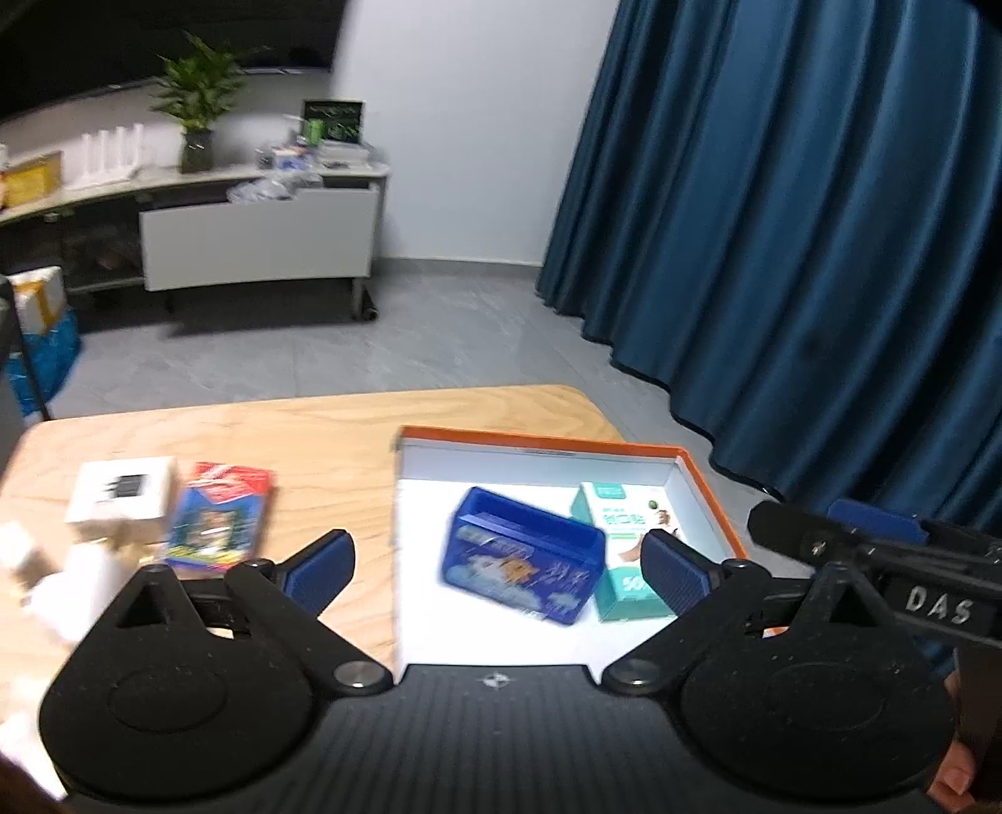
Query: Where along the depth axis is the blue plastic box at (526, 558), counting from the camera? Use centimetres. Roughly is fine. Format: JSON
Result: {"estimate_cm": 24}
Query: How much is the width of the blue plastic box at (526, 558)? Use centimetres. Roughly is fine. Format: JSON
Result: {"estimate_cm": 8}
